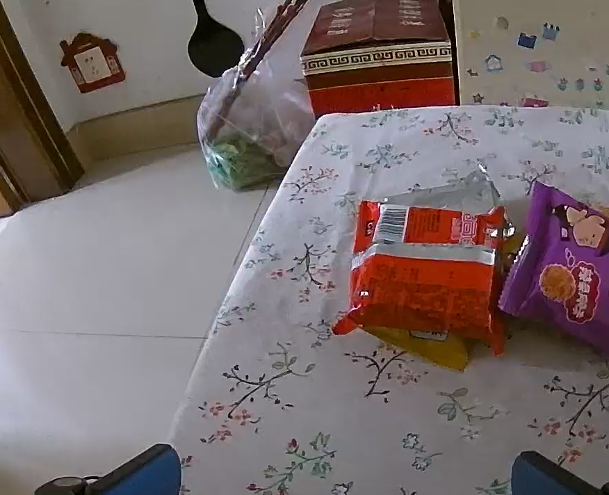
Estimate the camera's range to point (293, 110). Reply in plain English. The range from the camera to point (293, 110) is 95.2 cm.
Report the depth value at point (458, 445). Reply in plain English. The distance between the lens and point (458, 445) is 24.9 cm.
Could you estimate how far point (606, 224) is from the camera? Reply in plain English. Judging by eye, point (606, 224) is 27.2 cm from the camera.
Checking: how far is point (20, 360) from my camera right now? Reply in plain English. From the lens, point (20, 360) is about 82.5 cm away.
